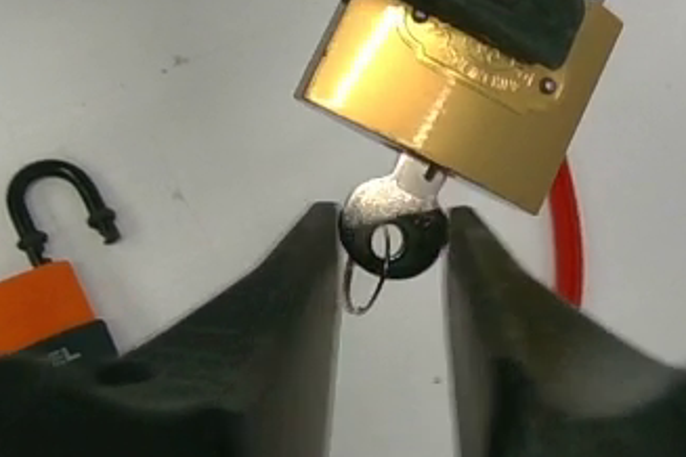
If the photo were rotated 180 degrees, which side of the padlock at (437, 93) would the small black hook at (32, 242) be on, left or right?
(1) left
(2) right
(2)
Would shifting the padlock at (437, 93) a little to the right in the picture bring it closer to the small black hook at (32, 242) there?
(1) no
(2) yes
(1)
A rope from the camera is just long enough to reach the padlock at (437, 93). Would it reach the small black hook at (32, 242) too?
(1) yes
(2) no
(2)
